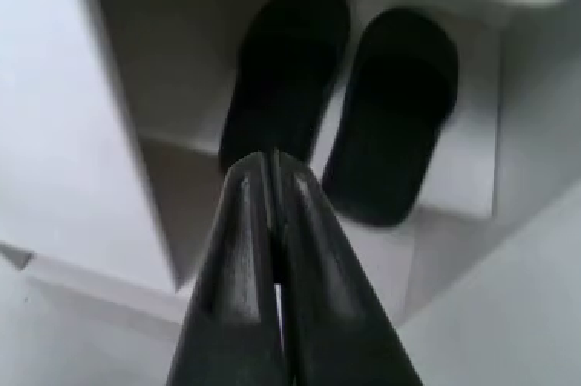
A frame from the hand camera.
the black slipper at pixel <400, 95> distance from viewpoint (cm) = 44.6
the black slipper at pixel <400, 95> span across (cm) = 8.4
